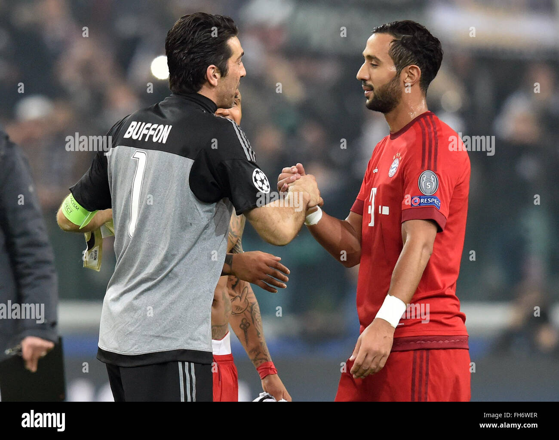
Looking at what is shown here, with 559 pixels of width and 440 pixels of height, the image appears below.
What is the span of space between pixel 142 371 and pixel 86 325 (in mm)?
6882

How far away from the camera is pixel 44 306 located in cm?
716

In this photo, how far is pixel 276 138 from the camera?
1258cm

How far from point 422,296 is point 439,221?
15.5 inches

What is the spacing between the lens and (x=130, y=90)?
12.4 metres

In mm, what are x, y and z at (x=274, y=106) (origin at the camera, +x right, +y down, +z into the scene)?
(-53, -1130, 12883)

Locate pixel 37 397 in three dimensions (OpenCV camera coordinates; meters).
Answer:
(-1.36, 1.00, 7.30)

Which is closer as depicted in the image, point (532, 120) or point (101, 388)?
point (101, 388)

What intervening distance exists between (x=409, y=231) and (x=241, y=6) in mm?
8440

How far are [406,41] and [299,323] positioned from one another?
6.37m

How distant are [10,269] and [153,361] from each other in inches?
104

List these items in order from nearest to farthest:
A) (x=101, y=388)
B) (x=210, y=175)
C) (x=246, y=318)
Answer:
(x=210, y=175)
(x=246, y=318)
(x=101, y=388)

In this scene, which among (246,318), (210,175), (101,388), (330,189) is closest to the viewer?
(210,175)

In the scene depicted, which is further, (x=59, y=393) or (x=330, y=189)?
(x=330, y=189)

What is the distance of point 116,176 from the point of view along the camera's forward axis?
15.3 feet

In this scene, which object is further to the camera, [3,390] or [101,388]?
[101,388]

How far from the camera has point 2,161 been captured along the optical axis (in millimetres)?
7309

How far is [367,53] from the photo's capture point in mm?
5672

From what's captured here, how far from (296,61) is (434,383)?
8583 millimetres

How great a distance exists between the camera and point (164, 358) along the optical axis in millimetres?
4363

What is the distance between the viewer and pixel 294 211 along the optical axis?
4934 mm

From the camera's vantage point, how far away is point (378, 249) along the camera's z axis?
537 centimetres

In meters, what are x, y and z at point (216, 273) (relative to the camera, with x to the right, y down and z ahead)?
(-0.22, 0.19, 4.55)
